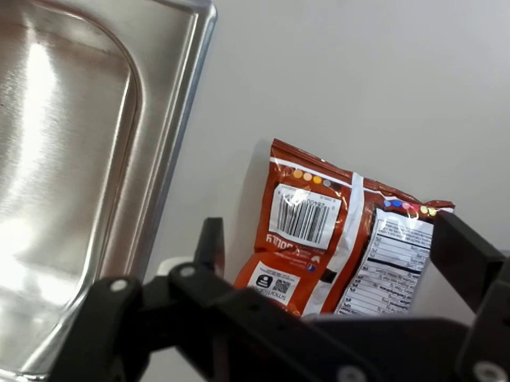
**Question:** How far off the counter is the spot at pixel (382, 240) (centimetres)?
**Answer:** Its height is 3.3 cm.

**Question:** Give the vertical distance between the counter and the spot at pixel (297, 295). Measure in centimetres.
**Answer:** It's 2.9 cm up.

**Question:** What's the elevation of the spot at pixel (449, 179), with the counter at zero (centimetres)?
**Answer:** It's 0.0 cm up.

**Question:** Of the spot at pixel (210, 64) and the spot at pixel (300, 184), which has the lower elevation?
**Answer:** The spot at pixel (210, 64) is lower.

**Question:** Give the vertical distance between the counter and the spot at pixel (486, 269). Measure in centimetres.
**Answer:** It's 15.2 cm up.

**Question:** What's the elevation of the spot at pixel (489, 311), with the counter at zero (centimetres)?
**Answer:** It's 18.8 cm up.

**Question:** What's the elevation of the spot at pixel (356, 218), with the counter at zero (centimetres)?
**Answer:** Its height is 3.1 cm.

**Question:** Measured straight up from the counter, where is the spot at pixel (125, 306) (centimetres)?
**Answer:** It's 17.7 cm up.

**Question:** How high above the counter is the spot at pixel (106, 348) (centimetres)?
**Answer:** It's 19.3 cm up.

